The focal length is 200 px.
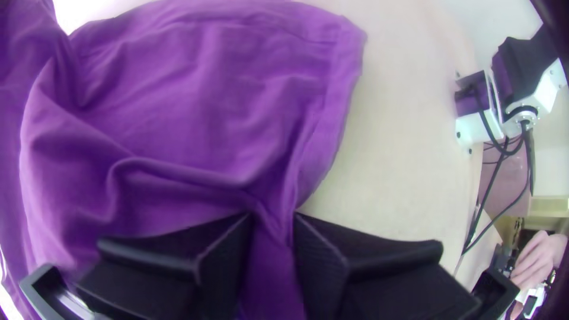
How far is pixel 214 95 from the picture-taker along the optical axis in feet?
0.377

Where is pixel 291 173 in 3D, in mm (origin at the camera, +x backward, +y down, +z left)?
(-118, 5, -12)

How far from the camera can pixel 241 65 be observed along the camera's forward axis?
12.1cm

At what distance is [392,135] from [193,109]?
144 millimetres

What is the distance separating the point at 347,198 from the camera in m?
0.130

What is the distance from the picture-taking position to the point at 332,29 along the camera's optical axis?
133mm

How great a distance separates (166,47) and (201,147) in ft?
0.266

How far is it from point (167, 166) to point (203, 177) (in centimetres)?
2.3

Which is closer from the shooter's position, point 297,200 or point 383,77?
point 297,200

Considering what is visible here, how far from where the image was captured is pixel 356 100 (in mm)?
135

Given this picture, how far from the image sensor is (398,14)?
0.503ft

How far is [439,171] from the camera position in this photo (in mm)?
149

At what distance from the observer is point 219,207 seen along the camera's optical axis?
4.47 inches

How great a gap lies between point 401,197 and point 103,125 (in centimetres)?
23.1

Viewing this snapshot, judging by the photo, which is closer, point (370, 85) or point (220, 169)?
point (220, 169)

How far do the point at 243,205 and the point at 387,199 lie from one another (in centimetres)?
10.7

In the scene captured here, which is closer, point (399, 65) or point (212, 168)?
point (212, 168)

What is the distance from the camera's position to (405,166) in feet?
0.460

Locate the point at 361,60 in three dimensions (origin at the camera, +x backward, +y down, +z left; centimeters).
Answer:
(-13.5, -8.2, -7.3)

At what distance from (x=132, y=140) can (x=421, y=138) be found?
0.227 metres

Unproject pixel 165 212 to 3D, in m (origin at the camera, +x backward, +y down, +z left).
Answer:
(-0.111, 0.029, 0.064)
